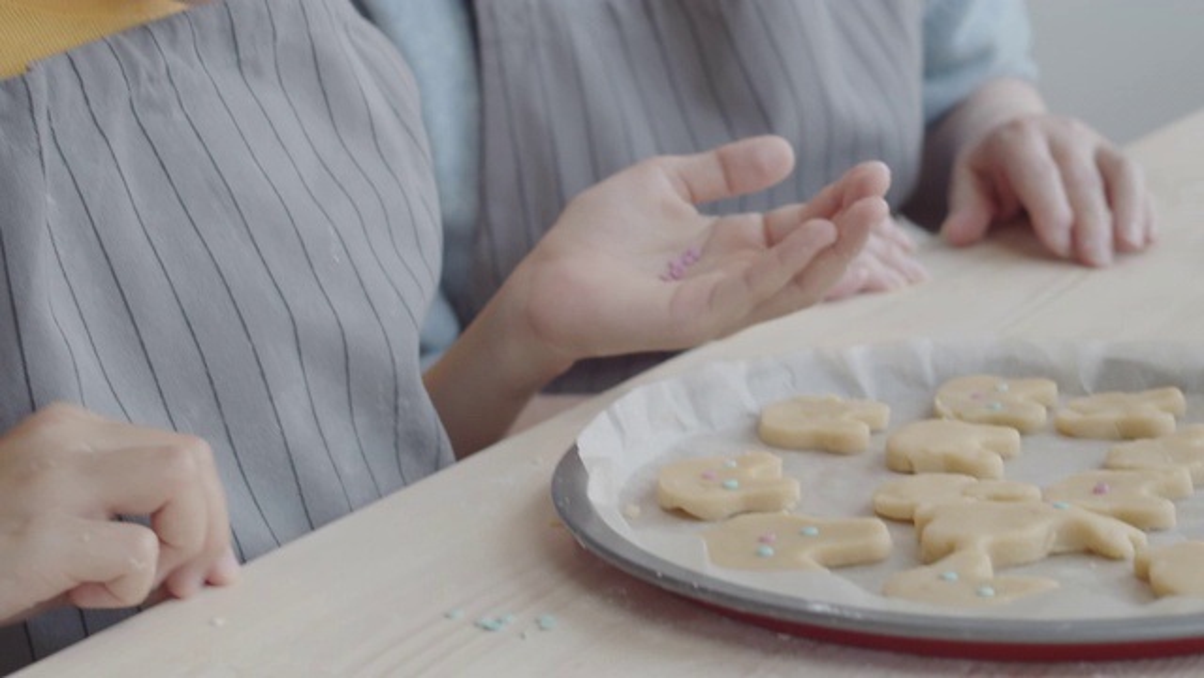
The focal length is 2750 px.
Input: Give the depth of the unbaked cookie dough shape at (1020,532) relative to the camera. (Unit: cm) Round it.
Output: 96
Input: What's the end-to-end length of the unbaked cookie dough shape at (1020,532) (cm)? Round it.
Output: 8
